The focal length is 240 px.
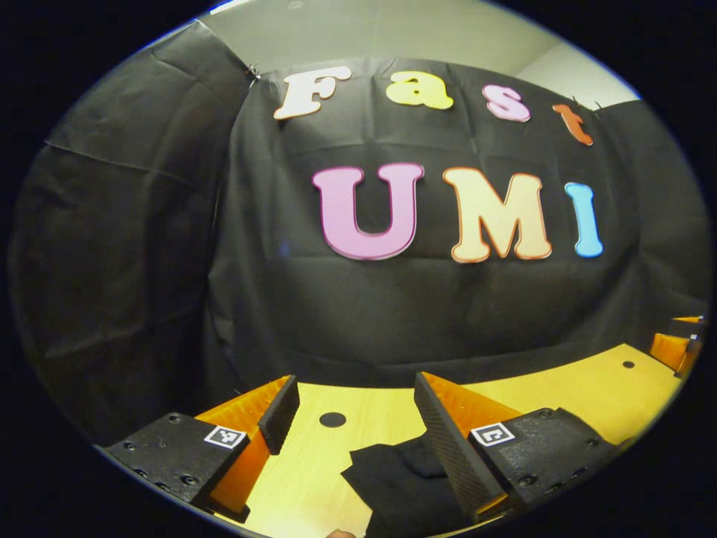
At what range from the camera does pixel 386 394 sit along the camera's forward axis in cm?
43.3

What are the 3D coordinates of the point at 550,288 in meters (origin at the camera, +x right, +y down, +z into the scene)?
(0.572, 0.064, 0.531)

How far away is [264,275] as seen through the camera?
2.209 feet

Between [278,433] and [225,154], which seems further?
[225,154]

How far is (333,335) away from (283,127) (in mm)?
781

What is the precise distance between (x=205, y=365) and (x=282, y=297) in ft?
1.153

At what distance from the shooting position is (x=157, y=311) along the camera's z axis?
377 millimetres

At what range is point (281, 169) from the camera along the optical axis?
648mm

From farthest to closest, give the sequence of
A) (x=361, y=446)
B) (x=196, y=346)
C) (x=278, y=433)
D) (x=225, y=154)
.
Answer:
(x=225, y=154) → (x=196, y=346) → (x=361, y=446) → (x=278, y=433)

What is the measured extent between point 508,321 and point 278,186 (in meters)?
0.820

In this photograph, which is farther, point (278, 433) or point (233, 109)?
point (233, 109)

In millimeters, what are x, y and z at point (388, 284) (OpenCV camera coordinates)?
(79, 45, 608)

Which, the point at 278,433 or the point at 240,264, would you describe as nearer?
the point at 278,433

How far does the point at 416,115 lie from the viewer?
0.575 meters

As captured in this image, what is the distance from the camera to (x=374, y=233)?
609 millimetres

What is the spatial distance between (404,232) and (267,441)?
1.891 feet

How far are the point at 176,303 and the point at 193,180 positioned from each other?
37.6cm

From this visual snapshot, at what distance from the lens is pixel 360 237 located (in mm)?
613

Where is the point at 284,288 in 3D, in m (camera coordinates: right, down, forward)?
(-0.214, 0.063, 0.662)

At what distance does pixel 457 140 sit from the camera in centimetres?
56.1

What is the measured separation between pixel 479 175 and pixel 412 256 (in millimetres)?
334

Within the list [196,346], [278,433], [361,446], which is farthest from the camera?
[196,346]

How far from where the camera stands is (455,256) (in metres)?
0.573
